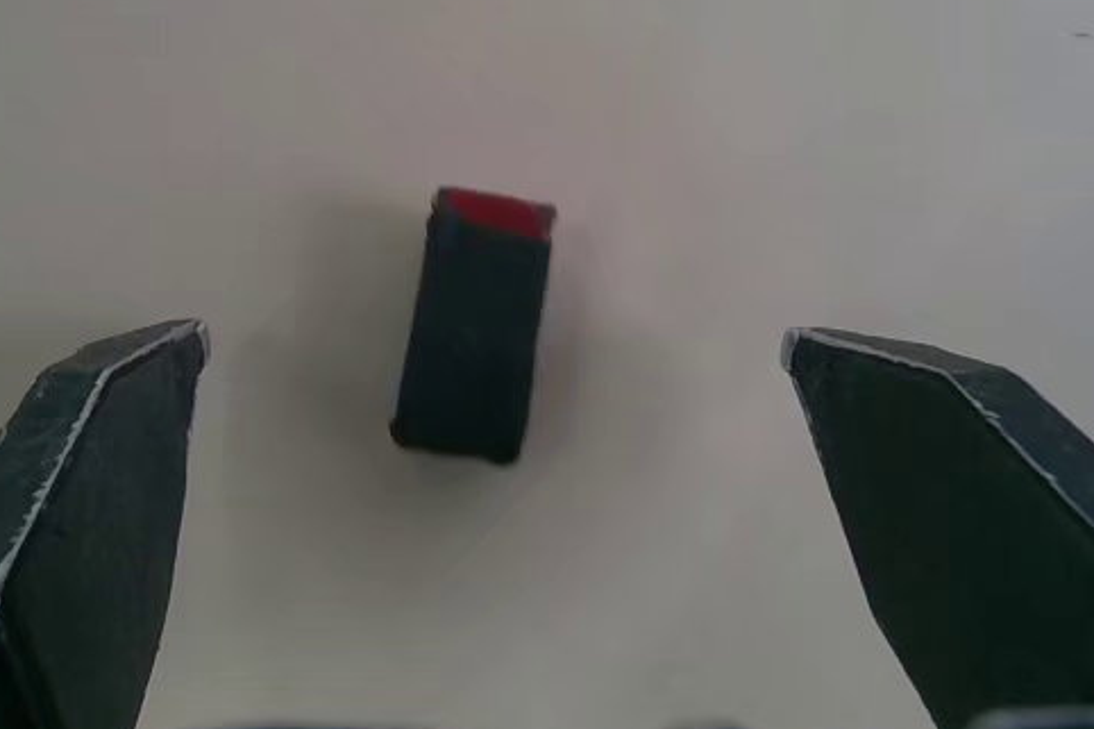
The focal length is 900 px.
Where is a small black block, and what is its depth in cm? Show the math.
Pixel: (475, 319)
Endpoints: (454, 454), (500, 195)
Size in the image = √((500 − 454)² + (454 − 195)²) = 263 px
Real size ≈ 3.2 cm
Distance = focal length × real size ÷ size in the image = 900 × 3.2 ÷ 263 = 11.0 cm
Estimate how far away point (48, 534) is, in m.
0.062
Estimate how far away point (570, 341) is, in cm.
11.5
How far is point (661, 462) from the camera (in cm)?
10.9
